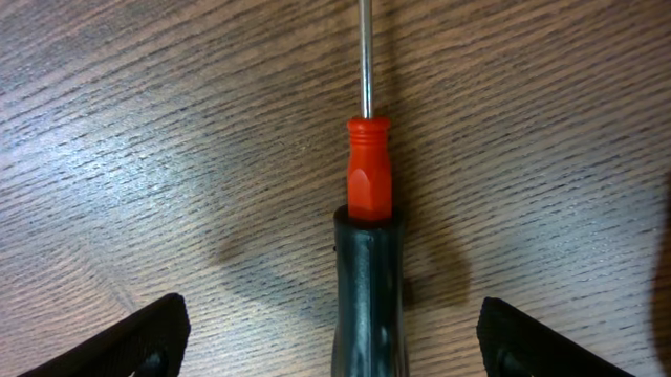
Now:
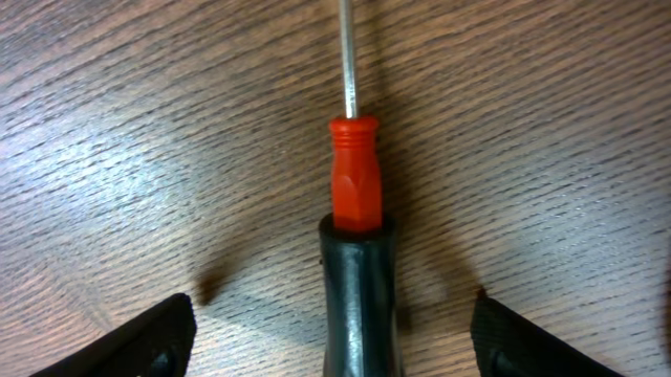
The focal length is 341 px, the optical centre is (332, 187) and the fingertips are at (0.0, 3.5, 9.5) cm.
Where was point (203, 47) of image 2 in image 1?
[236, 52]
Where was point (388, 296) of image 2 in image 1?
[394, 284]
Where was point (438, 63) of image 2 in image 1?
[446, 71]
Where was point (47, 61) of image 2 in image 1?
[94, 61]
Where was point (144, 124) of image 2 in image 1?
[177, 119]
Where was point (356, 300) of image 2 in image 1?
[367, 282]
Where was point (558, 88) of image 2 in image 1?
[553, 97]
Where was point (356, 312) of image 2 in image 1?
[366, 294]
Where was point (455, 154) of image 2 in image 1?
[459, 154]
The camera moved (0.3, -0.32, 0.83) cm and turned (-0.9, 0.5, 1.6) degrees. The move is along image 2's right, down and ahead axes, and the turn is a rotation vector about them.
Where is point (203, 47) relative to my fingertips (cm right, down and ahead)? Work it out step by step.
Match in image 1: (236, 52)
Lens distortion: small
With the camera's turn undone = (236, 52) rotated by (0.9, -0.5, -1.6) degrees = (228, 48)
Disparity in x = 228 - 203 = 25 px
Pixels from centre = 228 - 332 = -104 px
Depth = (focal length · move right - pixels from centre · move ahead) / disparity = (341 · 0.3 - (-104) · 0.83) / 25 = (102.3 - (-86.32)) / 25 = 188.62 / 25 = 7.5 cm
Right of the camera = (x - centre x) · depth / focal length = (203 - 332) · 7.5 / 341 = -2.8 cm
Down from the camera = (y - centre y) · depth / focal length = (47 - 187) · 7.5 / 341 = -3.1 cm
Offset = (right, down, depth) - fingertips = (-2.8, -3.1, 7.5) - (0.0, 3.5, 9.5) = (-2.8, -6.6, -2.0) cm
Between the fingers? no
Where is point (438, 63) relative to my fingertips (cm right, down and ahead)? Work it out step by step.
Match in image 1: (446, 71)
Lens distortion: small
With the camera's turn undone = (446, 71) rotated by (0.9, -0.5, -1.6) degrees = (440, 62)
Disparity in x = 440 - 438 = 2 px, too small to triangulate
Depth by eye ≈ 7.6 cm
Right of the camera = (x - centre x) · depth / focal length = (438 - 332) · 7.6 / 341 = 2.4 cm
Down from the camera = (y - centre y) · depth / focal length = (63 - 187) · 7.6 / 341 = -2.8 cm
Offset = (right, down, depth) - fingertips = (2.4, -2.8, 7.6) - (0.0, 3.5, 9.5) = (2.4, -6.3, -1.9) cm
Between the fingers? no
